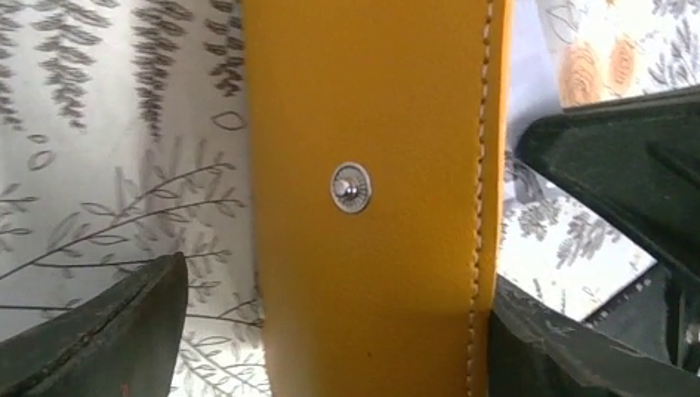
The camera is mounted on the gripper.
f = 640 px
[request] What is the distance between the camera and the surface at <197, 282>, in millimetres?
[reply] 156 millimetres.
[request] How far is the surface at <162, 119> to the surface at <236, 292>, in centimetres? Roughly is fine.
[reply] Close to 5 centimetres.
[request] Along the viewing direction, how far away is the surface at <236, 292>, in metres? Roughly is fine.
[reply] The camera is 0.16 metres from the surface at <236, 292>.
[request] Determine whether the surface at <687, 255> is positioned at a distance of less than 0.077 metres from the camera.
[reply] No
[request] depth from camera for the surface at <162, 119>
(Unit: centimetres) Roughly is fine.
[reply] Depth: 14 centimetres.
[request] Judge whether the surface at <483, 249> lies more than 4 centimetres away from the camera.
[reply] Yes
